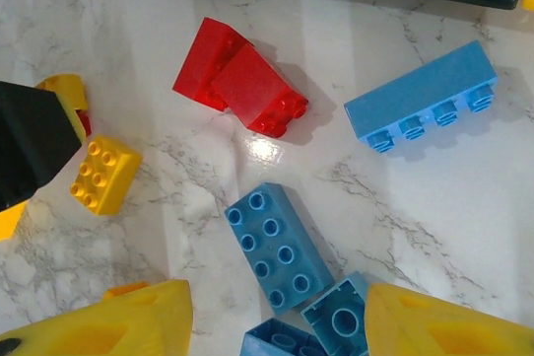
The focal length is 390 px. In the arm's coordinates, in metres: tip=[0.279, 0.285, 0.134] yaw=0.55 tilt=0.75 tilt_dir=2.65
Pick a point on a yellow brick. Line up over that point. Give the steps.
Yellow brick: pixel (109, 168)
Where the gripper would land: (379, 263)
Error right in the picture ≈ -0.173 m
Error up in the picture ≈ 0.058 m
Picture right, in the arm's axes = (cos(yaw), sin(yaw)) = (cos(0.55), sin(0.55)) = (0.853, 0.523)
Picture up, in the arm's axes = (-sin(yaw), cos(yaw)) = (-0.523, 0.853)
Move = error right × picture right + error up × picture up = -0.173 × (0.853, 0.523) + 0.058 × (-0.523, 0.853) = (-0.178, -0.041) m
Target = tip + move = (0.279, 0.285) + (-0.178, -0.041) = (0.101, 0.244) m
Distance to move = √((-0.178)² + (-0.041)²) = 0.183 m
Lined up before moving (within 0.02 m)? 0.183 ≥ 0.02, so no
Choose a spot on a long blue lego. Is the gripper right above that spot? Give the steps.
Long blue lego: pixel (457, 82)
Where the gripper would land: (379, 263)
Error right in the picture ≈ 0.045 m
Error up in the picture ≈ 0.079 m
Picture right, in the arm's axes = (cos(yaw), sin(yaw)) = (cos(0.55), sin(0.55)) = (0.853, 0.523)
Picture up, in the arm's axes = (-sin(yaw), cos(yaw)) = (-0.523, 0.853)
Move = error right × picture right + error up × picture up = 0.045 × (0.853, 0.523) + 0.079 × (-0.523, 0.853) = (-0.003, 0.091) m
Target = tip + move = (0.279, 0.285) + (-0.003, 0.091) = (0.276, 0.376) m
Distance to move = √((-0.003)² + 0.091²) = 0.091 m
Lined up (within 0.02 m)? 0.091 ≥ 0.02, so no
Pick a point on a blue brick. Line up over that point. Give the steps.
Blue brick: pixel (291, 271)
Where the gripper would land: (379, 263)
Error right in the picture ≈ -0.041 m
Error up in the picture ≈ -0.003 m
Picture right, in the arm's axes = (cos(yaw), sin(yaw)) = (cos(0.55), sin(0.55)) = (0.853, 0.523)
Picture up, in the arm's axes = (-sin(yaw), cos(yaw)) = (-0.523, 0.853)
Move = error right × picture right + error up × picture up = -0.041 × (0.853, 0.523) + (-0.003) × (-0.523, 0.853) = (-0.033, -0.024) m
Target = tip + move = (0.279, 0.285) + (-0.033, -0.024) = (0.246, 0.261) m
Distance to move = √((-0.033)² + (-0.024)²) = 0.041 m
Lined up before moving (within 0.02 m)? 0.041 ≥ 0.02, so no
